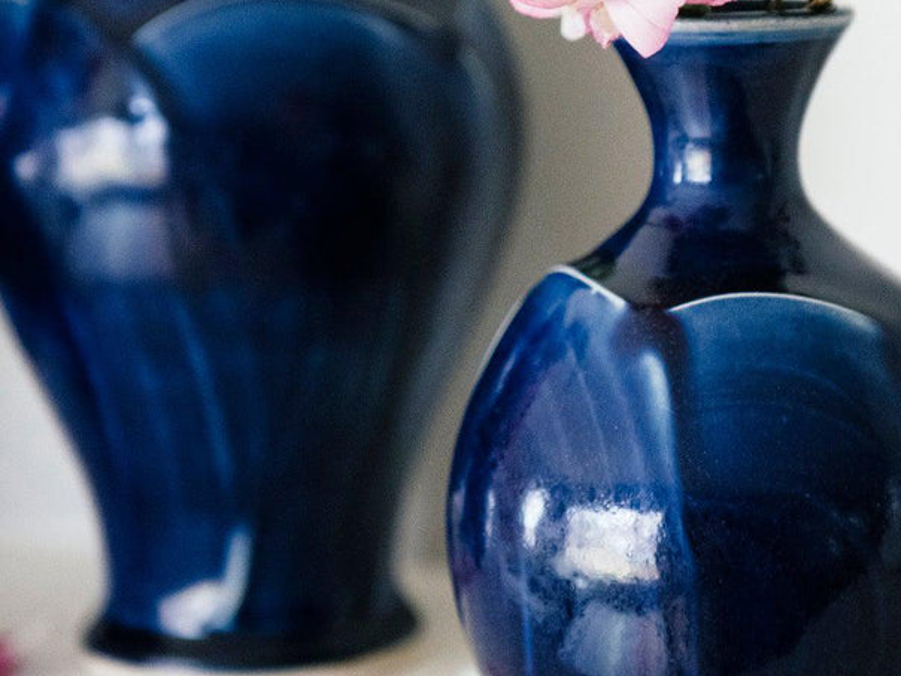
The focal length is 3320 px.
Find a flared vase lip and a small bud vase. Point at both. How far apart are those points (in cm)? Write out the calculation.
Flared vase lip: at (760, 24), depth ~ 54.7 cm
Small bud vase: at (728, 499), depth ~ 53.8 cm
Offset across the image ~ 7.8 cm
Depth offset = 54.7 - 53.8 = 0.9 cm
Distance = sqrt(offset across the image**2 + depth offset**2) = sqrt(7.8**2 + 0.9**2) = 7.9 cm
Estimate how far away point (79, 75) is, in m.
0.65
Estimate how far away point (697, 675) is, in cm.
54.1
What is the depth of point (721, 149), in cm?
56.0
